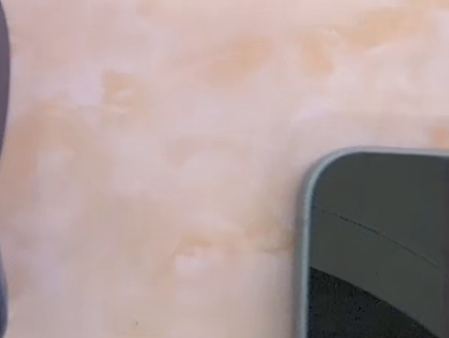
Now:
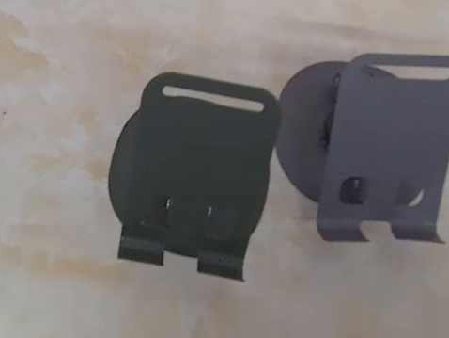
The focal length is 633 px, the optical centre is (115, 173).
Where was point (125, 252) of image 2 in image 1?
out of view
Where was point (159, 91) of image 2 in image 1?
out of view
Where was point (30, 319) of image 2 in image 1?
out of view
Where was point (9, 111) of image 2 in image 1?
out of view
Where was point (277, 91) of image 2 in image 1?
out of view
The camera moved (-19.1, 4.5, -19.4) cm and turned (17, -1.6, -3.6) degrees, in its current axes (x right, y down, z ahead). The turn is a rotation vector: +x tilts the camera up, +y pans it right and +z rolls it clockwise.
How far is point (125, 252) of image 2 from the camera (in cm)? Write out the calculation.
In image 1: out of view, so can't triangulate
Depth by eye ≈ 28.7 cm
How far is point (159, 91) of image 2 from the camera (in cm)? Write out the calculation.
In image 1: out of view, so can't triangulate
Depth by eye ≈ 25.8 cm
